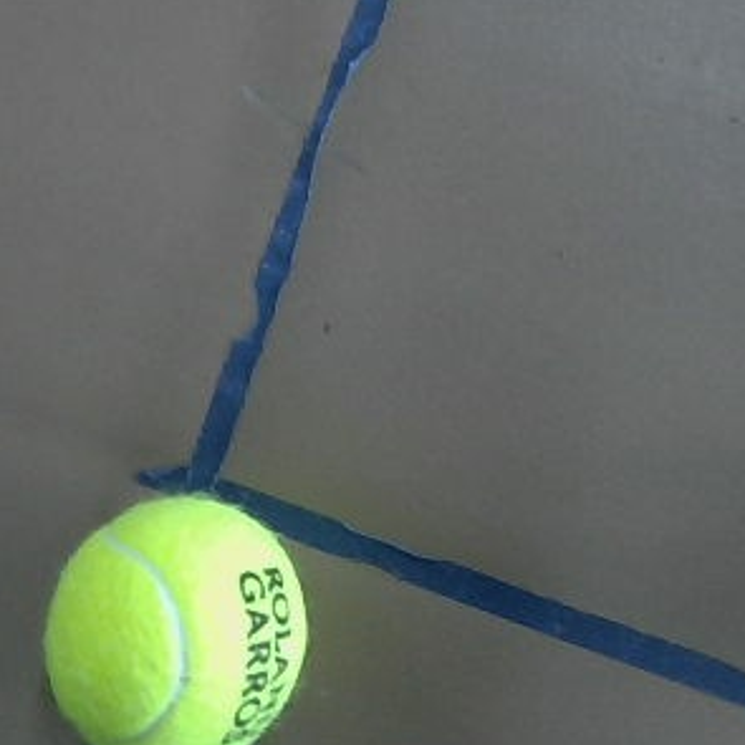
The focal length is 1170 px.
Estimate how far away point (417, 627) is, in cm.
34.2
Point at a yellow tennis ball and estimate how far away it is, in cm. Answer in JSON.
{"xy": [175, 627], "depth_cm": 28.4}
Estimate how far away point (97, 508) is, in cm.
35.4
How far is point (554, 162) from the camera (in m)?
0.356
